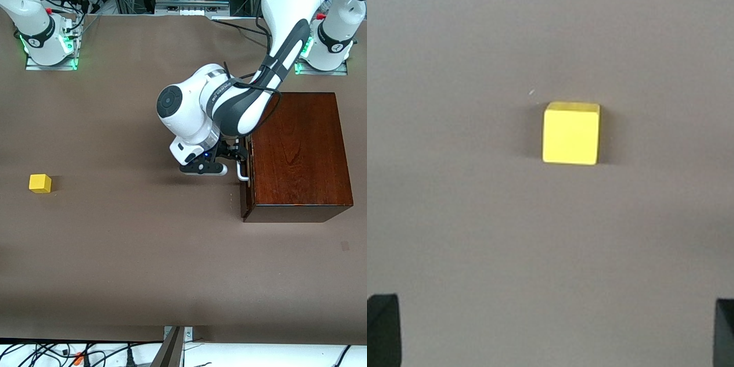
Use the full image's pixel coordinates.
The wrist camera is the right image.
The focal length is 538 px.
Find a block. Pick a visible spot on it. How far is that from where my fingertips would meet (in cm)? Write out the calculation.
Where the fingertips would meet: pixel (562, 312), depth ≈ 16.4 cm
Block: pixel (569, 133), depth ≈ 48.7 cm
Forward = object depth − fingertip depth = 48.7 − 16.4 = 32.3 cm
Right of the fingertips ≈ -1.4 cm
Down from the fingertips ≈ -4.5 cm
Total distance = √(forward² + right² + down²) = √(32.3² + (-1.4)² + (-4.5)²) = 32.6 cm
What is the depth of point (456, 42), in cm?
52.5
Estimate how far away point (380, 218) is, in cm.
56.5
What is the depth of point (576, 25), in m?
0.517
